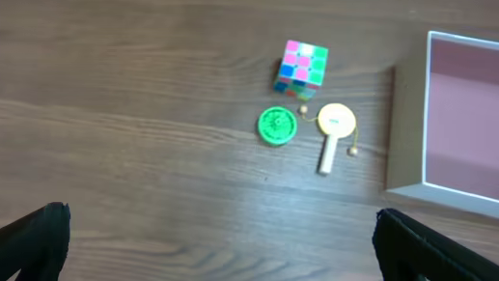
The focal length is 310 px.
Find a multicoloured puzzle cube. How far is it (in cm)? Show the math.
Pixel: (298, 81)
Edge pixels: (294, 95), (310, 45)
Span in pixels = sqrt((310 - 294)**2 + (95 - 45)**2) = 52 px
Physical span ~ 7.3 cm
Depth = focal length * physical span / span in pixels = 310 * 7.3 / 52 = 43.5 cm
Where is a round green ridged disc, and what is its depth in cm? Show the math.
Pixel: (277, 125)
Edge pixels: (277, 106), (277, 145)
Span in pixels = 145 - 106 = 39 px
Physical span ~ 5.4 cm
Depth = focal length * physical span / span in pixels = 310 * 5.4 / 39 = 42.9 cm
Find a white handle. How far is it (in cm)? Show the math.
Pixel: (329, 150)
Edge pixels: (323, 174), (332, 136)
Span in pixels = sqrt((332 - 323)**2 + (174 - 136)**2) = 39 px
Physical span ~ 5.3 cm
Depth = focal length * physical span / span in pixels = 310 * 5.3 / 39 = 42.1 cm
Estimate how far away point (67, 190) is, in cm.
42.9
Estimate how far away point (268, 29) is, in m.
0.501
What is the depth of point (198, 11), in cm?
51.8
